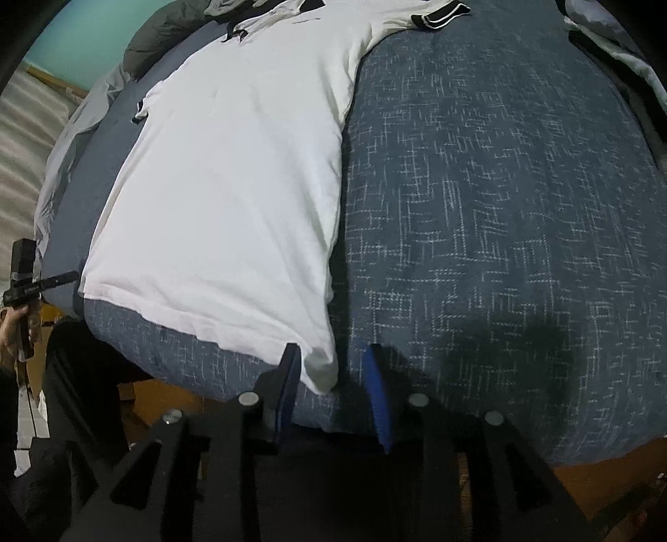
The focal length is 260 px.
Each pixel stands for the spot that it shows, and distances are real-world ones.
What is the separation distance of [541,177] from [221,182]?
263mm

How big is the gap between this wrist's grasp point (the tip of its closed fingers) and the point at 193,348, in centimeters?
12.3

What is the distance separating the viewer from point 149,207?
242mm

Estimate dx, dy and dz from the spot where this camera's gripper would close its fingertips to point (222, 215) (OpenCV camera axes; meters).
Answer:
(-0.093, -0.093, 0.064)

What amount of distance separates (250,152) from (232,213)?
0.202 ft

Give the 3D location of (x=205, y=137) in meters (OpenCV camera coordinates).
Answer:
(-0.146, -0.167, 0.232)

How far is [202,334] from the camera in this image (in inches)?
6.97

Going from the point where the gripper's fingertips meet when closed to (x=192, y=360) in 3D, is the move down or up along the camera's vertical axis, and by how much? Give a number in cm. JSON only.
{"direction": "down", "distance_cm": 2.5}

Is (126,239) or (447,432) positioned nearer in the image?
(447,432)

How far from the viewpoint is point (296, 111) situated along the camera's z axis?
195 mm

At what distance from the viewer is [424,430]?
6.6 centimetres

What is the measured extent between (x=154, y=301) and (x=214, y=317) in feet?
0.295

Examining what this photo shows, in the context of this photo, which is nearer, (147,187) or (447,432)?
(447,432)

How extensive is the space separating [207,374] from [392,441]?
0.155 meters

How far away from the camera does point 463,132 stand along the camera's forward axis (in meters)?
0.157

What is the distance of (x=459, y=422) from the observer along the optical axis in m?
0.068

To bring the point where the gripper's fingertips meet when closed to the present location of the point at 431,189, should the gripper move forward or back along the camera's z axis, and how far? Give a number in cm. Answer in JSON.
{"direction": "forward", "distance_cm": 2.5}

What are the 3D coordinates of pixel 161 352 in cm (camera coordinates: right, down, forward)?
(-15.6, 6.3, 18.9)

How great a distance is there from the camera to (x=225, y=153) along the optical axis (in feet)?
0.690

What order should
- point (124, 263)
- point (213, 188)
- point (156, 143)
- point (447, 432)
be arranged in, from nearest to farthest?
point (447, 432), point (213, 188), point (124, 263), point (156, 143)

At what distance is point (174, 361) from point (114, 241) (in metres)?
0.234

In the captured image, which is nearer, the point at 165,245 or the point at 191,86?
the point at 165,245

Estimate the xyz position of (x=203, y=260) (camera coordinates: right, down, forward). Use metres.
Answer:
(-0.107, -0.019, 0.191)

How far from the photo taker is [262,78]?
0.754 feet

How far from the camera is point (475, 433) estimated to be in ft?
0.205

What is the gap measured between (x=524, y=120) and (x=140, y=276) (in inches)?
15.97

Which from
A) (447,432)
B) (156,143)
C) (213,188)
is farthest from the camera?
(156,143)
